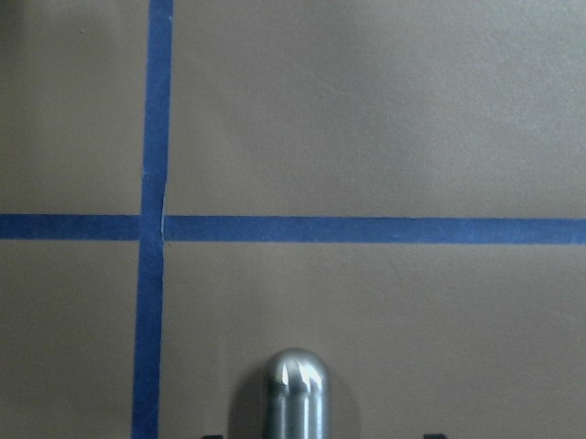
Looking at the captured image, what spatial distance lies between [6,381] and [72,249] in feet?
0.178

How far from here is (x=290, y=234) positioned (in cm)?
16.1

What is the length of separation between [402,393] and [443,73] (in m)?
0.122

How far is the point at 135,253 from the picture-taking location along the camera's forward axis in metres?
0.161

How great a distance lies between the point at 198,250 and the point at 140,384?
53mm

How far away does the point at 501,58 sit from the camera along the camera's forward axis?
166 millimetres

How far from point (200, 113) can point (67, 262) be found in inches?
2.98

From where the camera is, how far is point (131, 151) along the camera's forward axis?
164 millimetres

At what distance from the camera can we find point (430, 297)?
158mm

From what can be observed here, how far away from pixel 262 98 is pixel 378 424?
5.10 inches

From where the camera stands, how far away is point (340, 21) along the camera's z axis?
16.8 cm

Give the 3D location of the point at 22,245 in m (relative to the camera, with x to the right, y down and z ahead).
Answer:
(-0.103, 0.009, 0.162)

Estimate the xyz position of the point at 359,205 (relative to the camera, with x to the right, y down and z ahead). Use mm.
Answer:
(25, -6, 161)

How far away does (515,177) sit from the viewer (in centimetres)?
16.1

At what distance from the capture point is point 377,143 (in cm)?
16.3

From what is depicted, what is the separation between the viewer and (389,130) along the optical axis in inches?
6.45

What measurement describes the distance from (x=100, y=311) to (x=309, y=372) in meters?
0.081

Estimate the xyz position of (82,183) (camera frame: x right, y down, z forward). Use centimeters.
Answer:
(-8.1, -1.5, 16.3)
